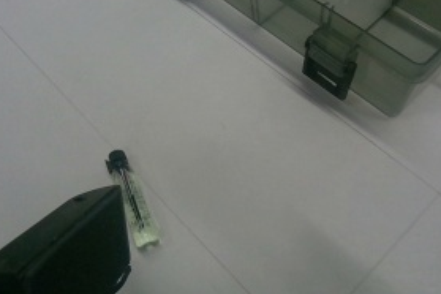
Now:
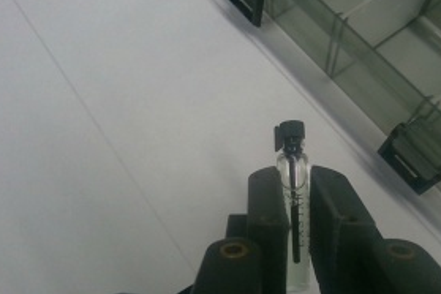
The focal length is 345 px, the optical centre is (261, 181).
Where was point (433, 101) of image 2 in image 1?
[329, 6]
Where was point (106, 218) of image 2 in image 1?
[73, 163]
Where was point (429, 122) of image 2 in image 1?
[329, 24]
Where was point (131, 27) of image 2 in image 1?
[83, 10]
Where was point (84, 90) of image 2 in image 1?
[45, 65]
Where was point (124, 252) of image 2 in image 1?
[90, 187]
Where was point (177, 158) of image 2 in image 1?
[132, 106]
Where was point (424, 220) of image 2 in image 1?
[351, 123]
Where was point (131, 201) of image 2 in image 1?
[94, 146]
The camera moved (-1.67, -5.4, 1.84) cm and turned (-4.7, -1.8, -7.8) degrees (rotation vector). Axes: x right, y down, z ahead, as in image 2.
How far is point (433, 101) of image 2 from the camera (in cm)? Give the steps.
Same point in image 1: (329, 6)
Lens distortion: small
Without the rotation = (329, 6) rotated by (4.7, 1.8, 7.8) degrees = (370, -20)
Parallax in y = -20 - 101 = -121 px
Pixels from centre = -20 - 181 = -201 px
Depth = (focal length * move down - pixels from centre * move ahead) / parallax = (345 * (-5.4) - (-201) * 1.84) / (-121) = (-1863 - (-369.84)) / (-121) = -1493.16 / (-121) = 12.3 cm
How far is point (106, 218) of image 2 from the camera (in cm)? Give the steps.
Same point in image 1: (73, 163)
Lens distortion: small
Without the rotation = (73, 163) rotated by (4.7, 1.8, 7.8) degrees = (91, 110)
Parallax in y = 110 - 218 = -108 px
Pixels from centre = 110 - 181 = -71 px
Depth = (focal length * move down - pixels from centre * move ahead) / parallax = (345 * (-5.4) - (-71) * 1.84) / (-108) = (-1863 - (-130.64)) / (-108) = -1732.36 / (-108) = 16.0 cm
